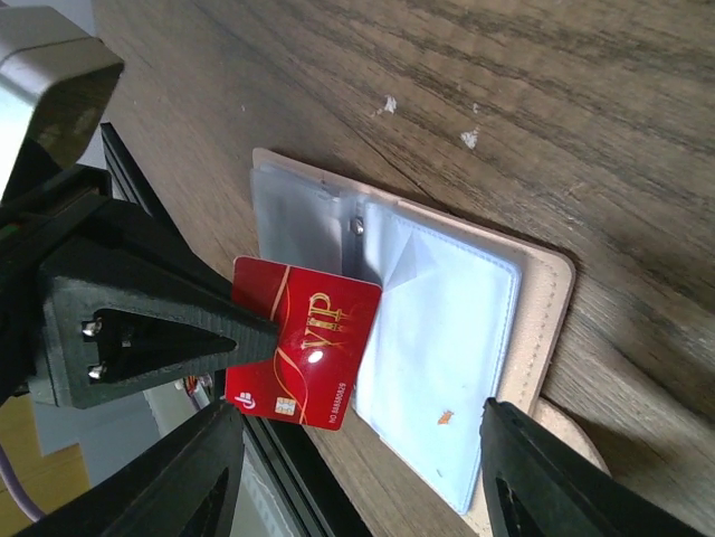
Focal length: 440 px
**Checking: how far is the surface at [37, 386] from my camera right now?**
15.3 cm.

**what is distance of the surface at [255, 282] to the camera**
15.9 cm.

**Is the surface at [32, 515] out past 50 cm from the camera? Yes or no?**
No.

**depth from camera for the surface at [371, 58]**
14.0 cm.

**Distance from the surface at [45, 68] to the surface at [255, 282]?**
8.6 cm.

**how far away is the surface at [133, 377] from the camera in this shot**
16.2 cm.

**Report the depth value at the surface at [45, 68].**
10.3 cm.

